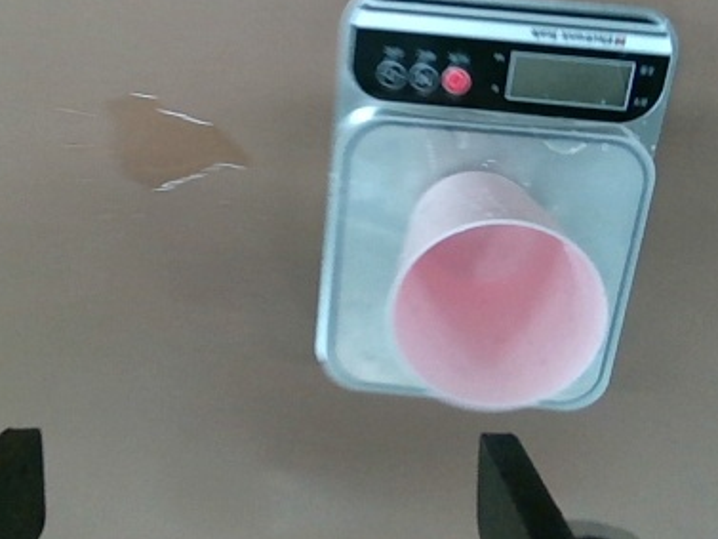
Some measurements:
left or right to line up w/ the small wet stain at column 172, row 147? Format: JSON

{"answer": "left"}

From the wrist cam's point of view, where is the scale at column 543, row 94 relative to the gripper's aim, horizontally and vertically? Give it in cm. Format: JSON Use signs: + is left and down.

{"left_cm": -11.4, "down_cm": -8.1}

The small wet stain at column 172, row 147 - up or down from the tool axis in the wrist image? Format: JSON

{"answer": "up"}

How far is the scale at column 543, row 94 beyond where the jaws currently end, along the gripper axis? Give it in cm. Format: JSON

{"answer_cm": 17.3}

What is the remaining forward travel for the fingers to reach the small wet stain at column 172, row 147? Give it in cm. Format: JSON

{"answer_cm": 21.9}

